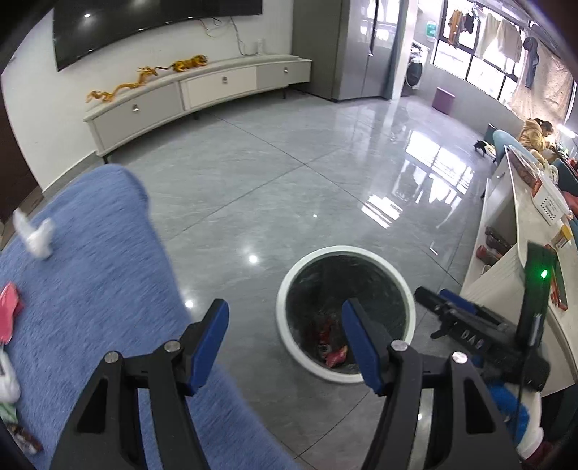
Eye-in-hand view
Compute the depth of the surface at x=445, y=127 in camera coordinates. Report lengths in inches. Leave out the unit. 72.1
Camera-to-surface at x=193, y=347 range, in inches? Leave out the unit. 2.8
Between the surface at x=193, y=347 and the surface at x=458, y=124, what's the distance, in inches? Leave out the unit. 142.8
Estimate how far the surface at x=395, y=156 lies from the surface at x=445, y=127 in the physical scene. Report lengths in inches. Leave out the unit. 63.1
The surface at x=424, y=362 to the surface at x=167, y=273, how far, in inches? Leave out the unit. 7.1
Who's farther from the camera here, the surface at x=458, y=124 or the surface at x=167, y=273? surface at x=458, y=124
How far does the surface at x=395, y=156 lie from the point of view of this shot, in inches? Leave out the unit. 46.4
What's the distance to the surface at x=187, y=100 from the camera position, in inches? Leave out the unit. 44.7
